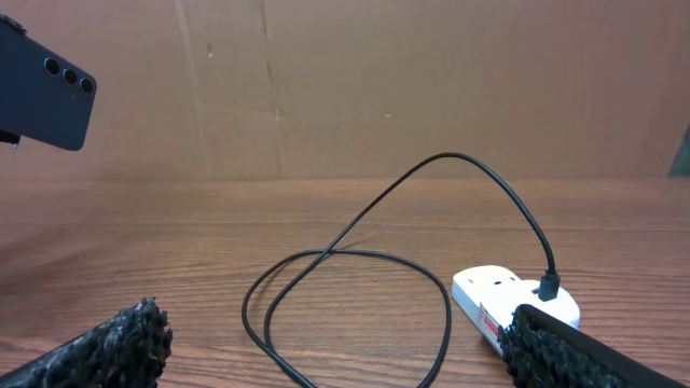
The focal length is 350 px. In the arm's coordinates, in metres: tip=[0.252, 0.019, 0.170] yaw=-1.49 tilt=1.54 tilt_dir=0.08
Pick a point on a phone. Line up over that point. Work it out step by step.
Phone: pixel (49, 87)
Going straight down, the gripper lands: below the image
Gap right in the image: about -0.248 m
Gap up in the image: about 0.232 m
Image right, in the arm's axes = (cos(yaw), sin(yaw)) = (cos(-1.49), sin(-1.49)) = (0.081, -0.997)
Image up, in the arm's axes = (-sin(yaw), cos(yaw)) = (0.997, 0.081)
Move = gap right * image right + gap up * image up = -0.248 * (0.081, -0.997) + 0.232 * (0.997, 0.081) = (0.211, 0.266) m
Goal = tip + move = (0.252, 0.019) + (0.211, 0.266) = (0.463, 0.285) m
Distance to move = sqrt(0.211^2 + 0.266^2) = 0.340 m
Lined up before the move (within 0.02 m)? 0.340 >= 0.02, so no
